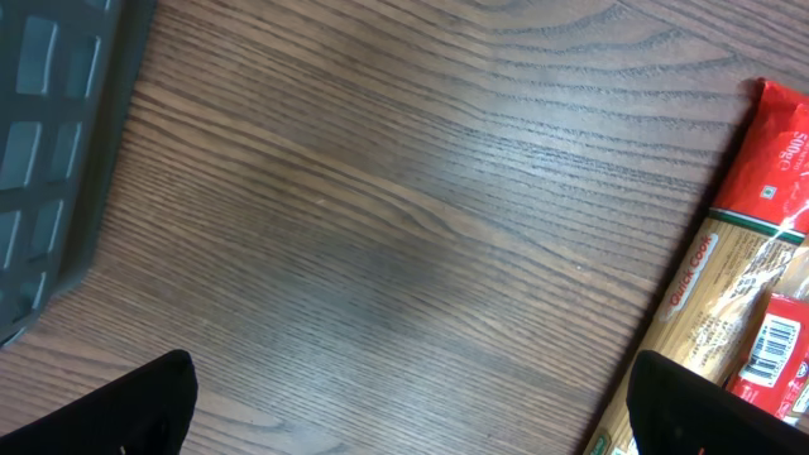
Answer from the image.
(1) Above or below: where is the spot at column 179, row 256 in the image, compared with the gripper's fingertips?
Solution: In the image, the spot at column 179, row 256 is above the gripper's fingertips.
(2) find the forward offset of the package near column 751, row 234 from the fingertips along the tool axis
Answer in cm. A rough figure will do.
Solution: Close to 10 cm.
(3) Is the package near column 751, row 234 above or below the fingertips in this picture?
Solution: In the picture, the package near column 751, row 234 is above the fingertips.
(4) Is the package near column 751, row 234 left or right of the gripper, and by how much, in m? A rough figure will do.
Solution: About 0.17 m right, I think.
